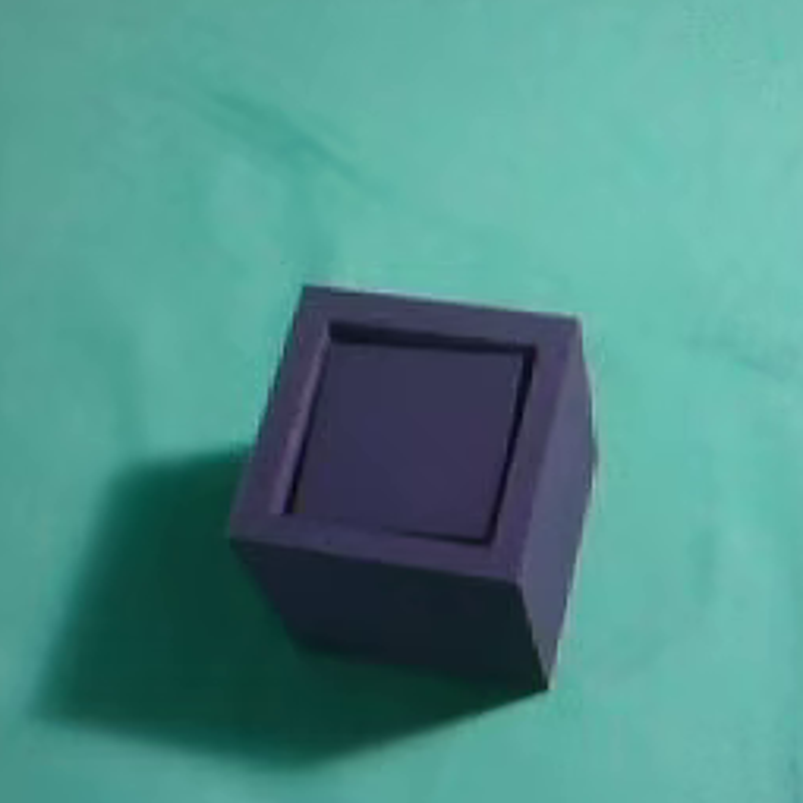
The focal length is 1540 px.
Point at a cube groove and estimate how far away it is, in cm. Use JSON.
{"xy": [401, 439], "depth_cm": 41.1}
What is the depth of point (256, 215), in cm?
55.3
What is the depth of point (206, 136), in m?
0.57
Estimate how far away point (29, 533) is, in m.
0.51
